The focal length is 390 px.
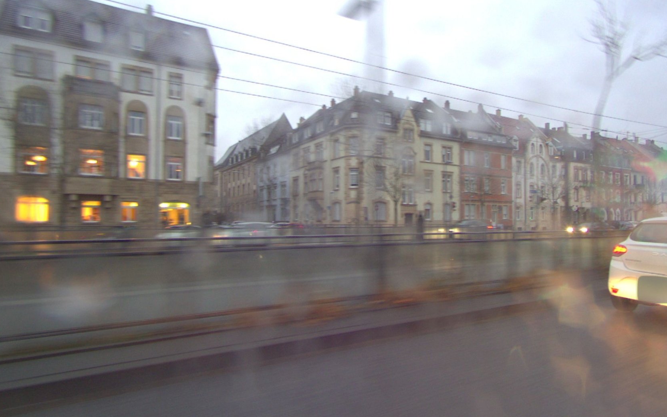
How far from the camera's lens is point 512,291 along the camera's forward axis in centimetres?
680

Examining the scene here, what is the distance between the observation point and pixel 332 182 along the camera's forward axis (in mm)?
47584

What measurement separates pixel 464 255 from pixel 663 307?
2.51 meters

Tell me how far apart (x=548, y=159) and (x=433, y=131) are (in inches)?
1005

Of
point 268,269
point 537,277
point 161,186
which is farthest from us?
point 161,186

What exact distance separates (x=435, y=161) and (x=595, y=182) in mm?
41459

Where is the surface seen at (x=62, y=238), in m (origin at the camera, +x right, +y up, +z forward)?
(-9.60, -1.02, 13.95)

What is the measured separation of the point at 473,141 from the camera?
5410 cm

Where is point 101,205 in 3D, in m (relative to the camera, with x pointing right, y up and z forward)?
(-18.72, 0.25, 31.83)

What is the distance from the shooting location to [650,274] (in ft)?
16.7

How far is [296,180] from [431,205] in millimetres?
19376

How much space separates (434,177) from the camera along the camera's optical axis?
166 feet

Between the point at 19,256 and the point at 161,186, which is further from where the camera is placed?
the point at 161,186

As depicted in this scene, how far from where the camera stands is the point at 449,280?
606cm

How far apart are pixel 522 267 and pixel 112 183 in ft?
107

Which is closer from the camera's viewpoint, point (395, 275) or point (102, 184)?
point (395, 275)

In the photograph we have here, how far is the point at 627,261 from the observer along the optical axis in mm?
5312

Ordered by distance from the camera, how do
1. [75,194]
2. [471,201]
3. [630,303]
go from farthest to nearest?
[471,201] → [75,194] → [630,303]

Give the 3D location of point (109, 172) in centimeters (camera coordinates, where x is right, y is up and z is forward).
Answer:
(-1777, 277, 3128)

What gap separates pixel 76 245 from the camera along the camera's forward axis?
46.5ft

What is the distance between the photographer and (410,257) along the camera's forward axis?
594cm

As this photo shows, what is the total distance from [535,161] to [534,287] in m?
62.0

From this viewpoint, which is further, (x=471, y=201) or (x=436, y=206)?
(x=471, y=201)
